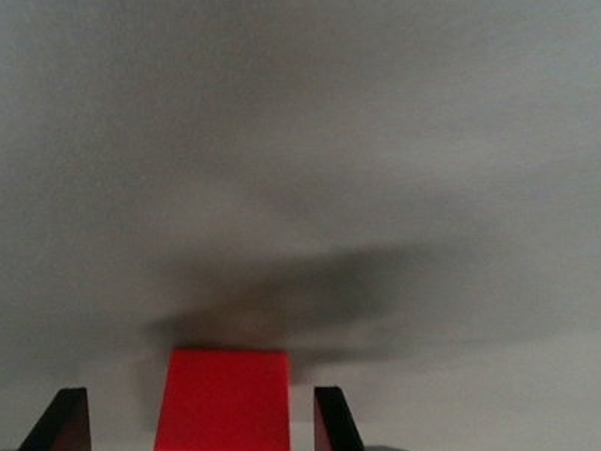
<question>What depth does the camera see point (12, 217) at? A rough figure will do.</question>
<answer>14 centimetres.</answer>
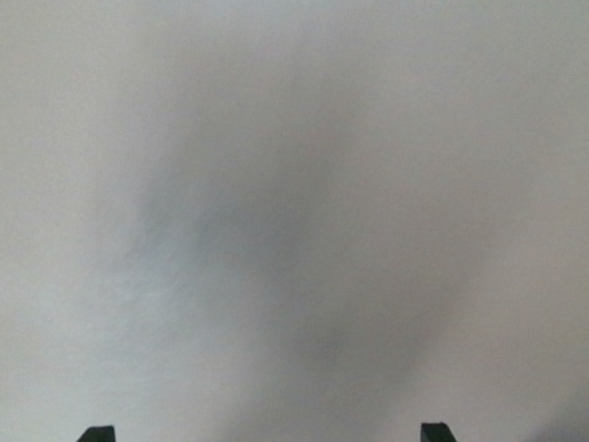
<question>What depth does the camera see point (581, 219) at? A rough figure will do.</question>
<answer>33 centimetres.</answer>
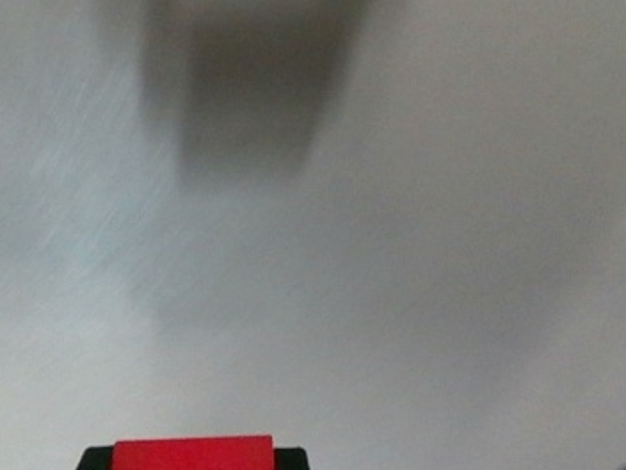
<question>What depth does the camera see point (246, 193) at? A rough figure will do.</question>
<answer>20 centimetres.</answer>
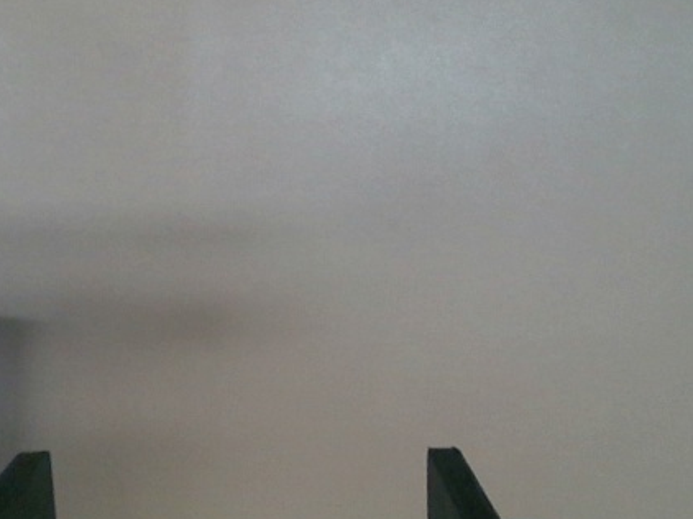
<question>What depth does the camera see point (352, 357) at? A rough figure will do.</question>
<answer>70 centimetres.</answer>
